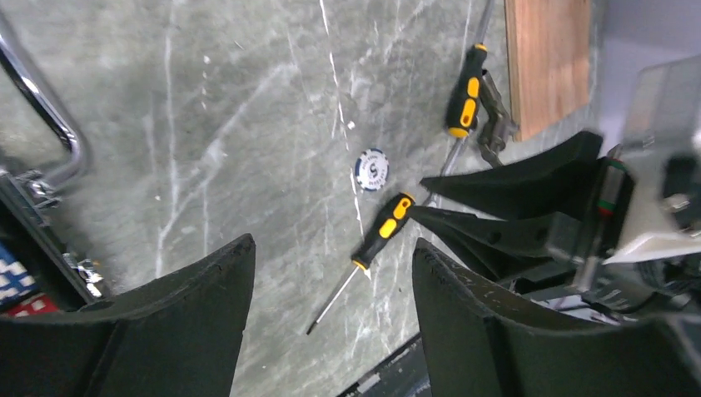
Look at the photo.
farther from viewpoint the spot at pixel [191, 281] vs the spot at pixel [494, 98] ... The spot at pixel [494, 98]
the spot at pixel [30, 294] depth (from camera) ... 170 millimeters
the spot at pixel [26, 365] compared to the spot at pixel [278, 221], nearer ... The spot at pixel [26, 365]
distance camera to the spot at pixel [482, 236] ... 210 millimeters
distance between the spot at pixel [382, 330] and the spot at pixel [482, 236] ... 214 millimeters
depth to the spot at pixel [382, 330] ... 383 millimeters
